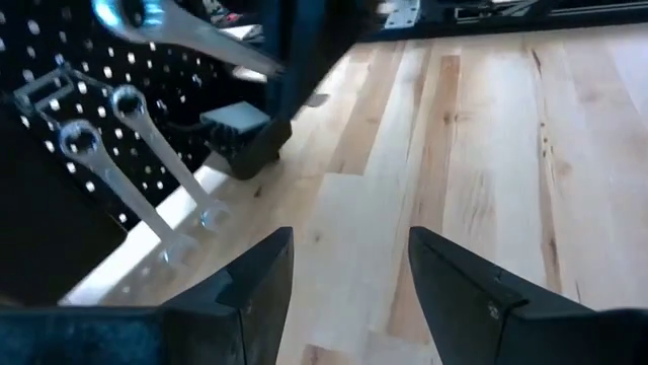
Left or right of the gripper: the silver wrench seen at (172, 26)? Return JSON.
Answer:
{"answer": "left"}
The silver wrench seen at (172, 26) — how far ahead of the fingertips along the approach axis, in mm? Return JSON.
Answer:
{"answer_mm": 32}
